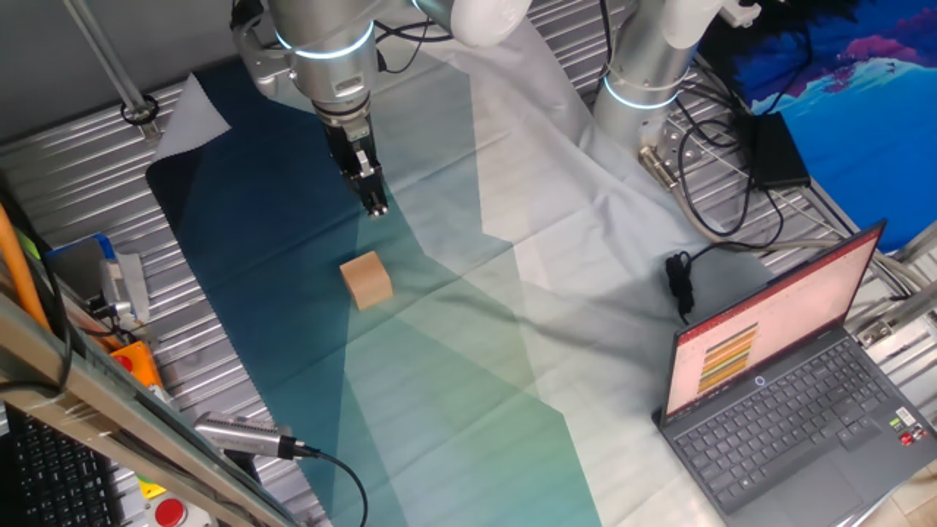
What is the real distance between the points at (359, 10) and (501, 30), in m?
0.141
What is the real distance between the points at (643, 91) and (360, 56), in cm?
51.7
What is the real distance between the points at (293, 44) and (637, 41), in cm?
53.3
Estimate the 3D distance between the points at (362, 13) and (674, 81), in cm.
56.7
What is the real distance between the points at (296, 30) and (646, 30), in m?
0.530
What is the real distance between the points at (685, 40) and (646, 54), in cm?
5.7
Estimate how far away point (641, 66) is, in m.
1.009
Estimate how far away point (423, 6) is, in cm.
65.2
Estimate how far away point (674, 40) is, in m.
0.953
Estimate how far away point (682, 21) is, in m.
0.914
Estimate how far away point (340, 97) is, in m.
0.737
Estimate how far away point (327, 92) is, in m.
0.728
